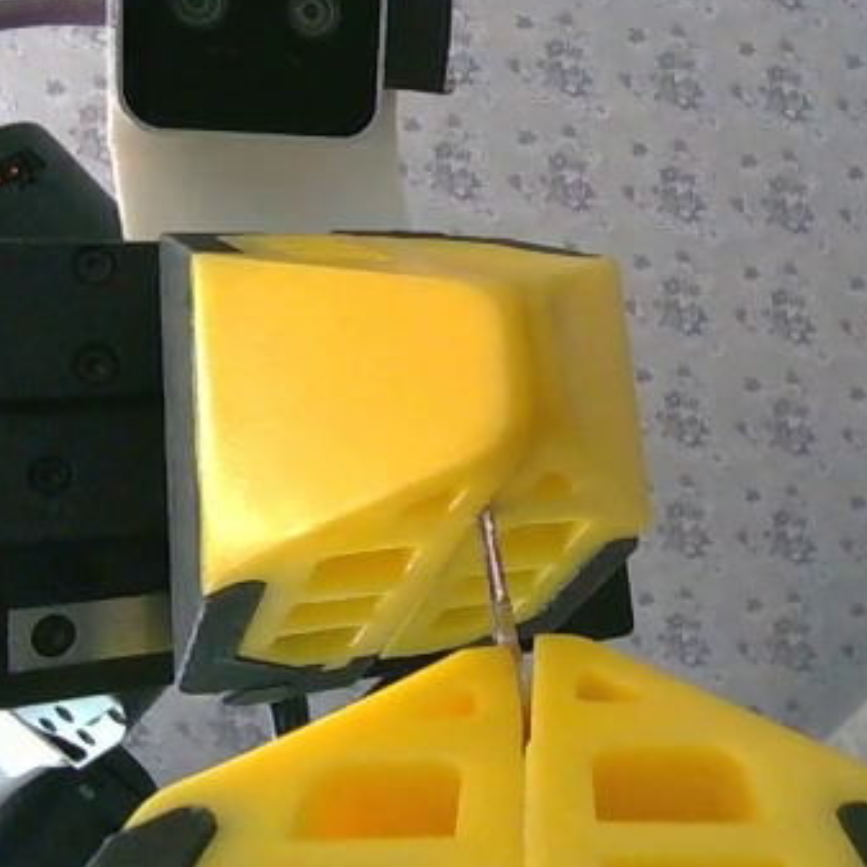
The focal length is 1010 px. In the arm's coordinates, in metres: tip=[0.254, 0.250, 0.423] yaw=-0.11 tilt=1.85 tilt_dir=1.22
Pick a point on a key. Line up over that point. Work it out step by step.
Key: at (496, 586)
Going straight down, the gripper lands at: (525, 695)
Offset right in the image ≈ 0.003 m
Offset up in the image ≈ 0.006 m
Image right, in the arm's axes = (cos(yaw), sin(yaw)) = (cos(-0.11), sin(-0.11)) = (0.994, -0.110)
Image up, in the arm's axes = (-sin(yaw), cos(yaw)) = (0.110, 0.994)
Move = offset right · image right + offset up · image up = 0.003 · (0.994, -0.110) + 0.006 · (0.110, 0.994) = (0.004, 0.006) m
Target = tip + move = (0.254, 0.250) + (0.004, 0.006) = (0.258, 0.256) m
Distance to move = √(0.004² + 0.006²) = 0.007 m
Lined up already (within 0.02 m)? 0.007 < 0.02, so yes
